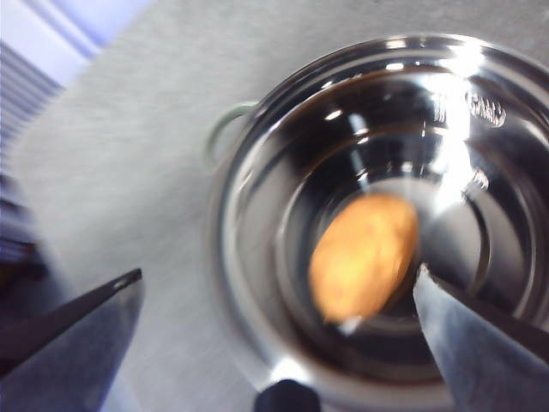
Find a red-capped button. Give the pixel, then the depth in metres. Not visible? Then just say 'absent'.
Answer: absent
How far is point (337, 227) from me, looking through this camera in metres?
Answer: 0.265 metres.
Determine whether point (473, 249) is positioned farther from the camera than point (500, 56). Reply YES or NO.
Answer: YES.
Find the orange-brown potato. Give the pixel, then the depth in metres. Not visible? Then just say 'absent'.
Answer: (364, 255), 0.249 metres
